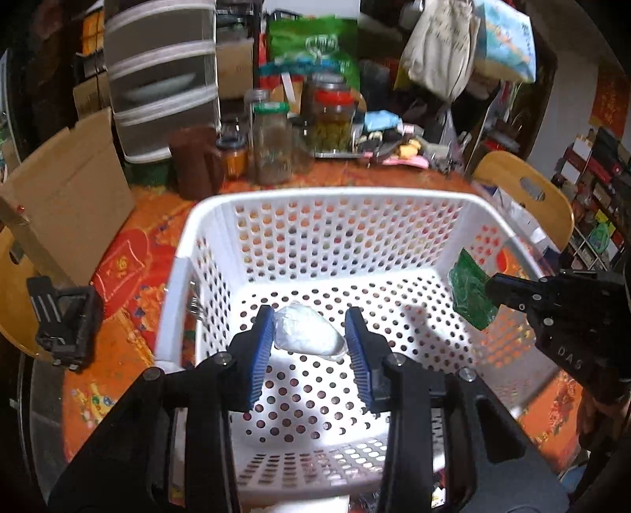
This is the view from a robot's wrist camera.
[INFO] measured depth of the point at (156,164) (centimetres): 38.7
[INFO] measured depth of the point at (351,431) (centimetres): 16.5
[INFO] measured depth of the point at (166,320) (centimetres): 11.3
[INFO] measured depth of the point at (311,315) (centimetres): 11.9
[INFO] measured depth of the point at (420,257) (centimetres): 28.2
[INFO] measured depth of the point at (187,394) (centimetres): 6.2
